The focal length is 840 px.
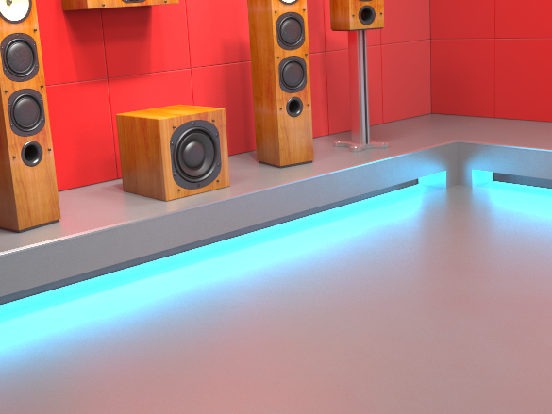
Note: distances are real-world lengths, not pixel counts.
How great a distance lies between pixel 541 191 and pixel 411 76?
144 cm

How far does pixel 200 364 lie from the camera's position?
2556 millimetres

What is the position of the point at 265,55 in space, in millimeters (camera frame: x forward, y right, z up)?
(4108, -52, 747)

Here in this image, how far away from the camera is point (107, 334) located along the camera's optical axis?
9.29 ft

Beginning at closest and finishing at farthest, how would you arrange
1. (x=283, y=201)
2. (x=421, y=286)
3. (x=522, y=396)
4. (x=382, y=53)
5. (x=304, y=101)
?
(x=522, y=396) < (x=421, y=286) < (x=283, y=201) < (x=304, y=101) < (x=382, y=53)

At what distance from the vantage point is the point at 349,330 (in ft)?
9.05

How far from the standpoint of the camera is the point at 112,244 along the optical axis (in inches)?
128

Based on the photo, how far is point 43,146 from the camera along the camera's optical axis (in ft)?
10.7

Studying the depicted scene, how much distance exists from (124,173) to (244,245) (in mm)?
647

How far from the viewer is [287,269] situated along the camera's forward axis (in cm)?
341

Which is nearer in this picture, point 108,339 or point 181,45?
point 108,339

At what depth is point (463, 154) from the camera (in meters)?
4.64

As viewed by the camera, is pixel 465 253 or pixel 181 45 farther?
pixel 181 45

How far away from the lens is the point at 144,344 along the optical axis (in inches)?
107

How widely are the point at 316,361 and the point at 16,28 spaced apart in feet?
5.51

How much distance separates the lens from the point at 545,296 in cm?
296

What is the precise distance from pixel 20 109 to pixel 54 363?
105cm

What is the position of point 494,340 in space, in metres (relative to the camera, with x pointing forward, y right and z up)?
(2.62, 0.68, -0.42)

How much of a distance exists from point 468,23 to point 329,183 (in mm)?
1983

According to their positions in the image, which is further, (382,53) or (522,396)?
(382,53)

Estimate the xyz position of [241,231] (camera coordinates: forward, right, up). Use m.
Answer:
(3.95, -0.17, -0.12)

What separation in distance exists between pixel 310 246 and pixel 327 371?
4.19 ft

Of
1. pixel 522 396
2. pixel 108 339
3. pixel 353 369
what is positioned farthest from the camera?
pixel 108 339
